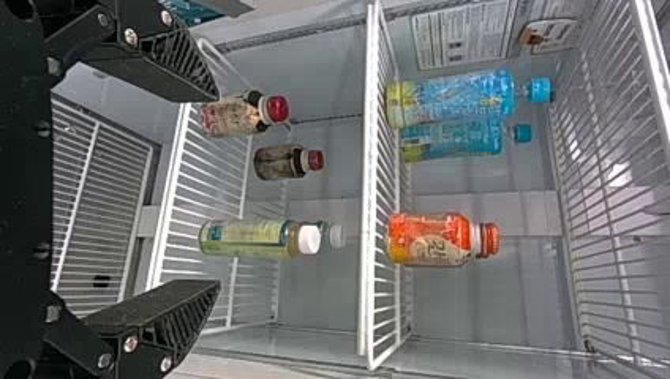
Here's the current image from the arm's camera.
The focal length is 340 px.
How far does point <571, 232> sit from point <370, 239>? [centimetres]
43.4 centimetres

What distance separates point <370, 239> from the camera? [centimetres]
36.7 centimetres

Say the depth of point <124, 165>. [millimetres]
910 millimetres

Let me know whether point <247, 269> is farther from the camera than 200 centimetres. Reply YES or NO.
NO

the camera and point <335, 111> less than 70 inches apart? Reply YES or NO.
YES

